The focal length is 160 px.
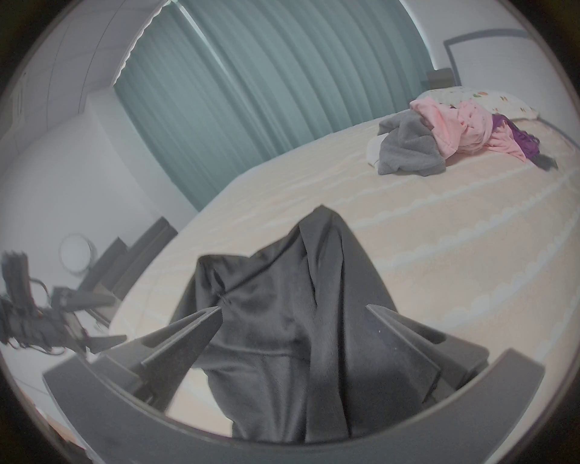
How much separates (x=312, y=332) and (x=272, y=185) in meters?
0.506

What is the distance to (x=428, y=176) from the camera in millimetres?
210

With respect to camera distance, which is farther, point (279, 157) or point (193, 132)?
point (193, 132)

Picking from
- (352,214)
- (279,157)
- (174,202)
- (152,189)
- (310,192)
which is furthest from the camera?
(174,202)

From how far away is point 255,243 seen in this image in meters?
0.306

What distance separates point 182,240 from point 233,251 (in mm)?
491

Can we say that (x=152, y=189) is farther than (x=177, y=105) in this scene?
Yes

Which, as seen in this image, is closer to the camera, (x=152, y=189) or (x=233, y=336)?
(x=233, y=336)

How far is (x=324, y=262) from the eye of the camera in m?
0.169

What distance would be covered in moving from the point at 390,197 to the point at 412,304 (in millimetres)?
174

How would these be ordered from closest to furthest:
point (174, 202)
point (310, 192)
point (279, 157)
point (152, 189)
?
1. point (310, 192)
2. point (279, 157)
3. point (152, 189)
4. point (174, 202)

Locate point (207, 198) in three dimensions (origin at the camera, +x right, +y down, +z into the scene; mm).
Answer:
(-1183, -485, 2088)

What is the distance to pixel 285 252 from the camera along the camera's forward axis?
0.221 m

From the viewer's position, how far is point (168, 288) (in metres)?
0.351

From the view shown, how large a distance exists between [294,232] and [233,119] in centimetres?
162.4

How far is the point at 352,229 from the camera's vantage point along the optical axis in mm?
212

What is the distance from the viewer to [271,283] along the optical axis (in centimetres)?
19.7

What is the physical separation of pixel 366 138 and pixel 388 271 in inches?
22.98

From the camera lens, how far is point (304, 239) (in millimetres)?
209

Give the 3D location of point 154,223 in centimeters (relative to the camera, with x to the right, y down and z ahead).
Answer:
(-184.8, -11.5, 172.0)

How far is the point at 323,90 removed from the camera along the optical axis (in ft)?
3.266

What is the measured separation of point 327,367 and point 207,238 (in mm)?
483

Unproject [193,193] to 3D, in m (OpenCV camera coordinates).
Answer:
(-1.433, -0.578, 2.066)
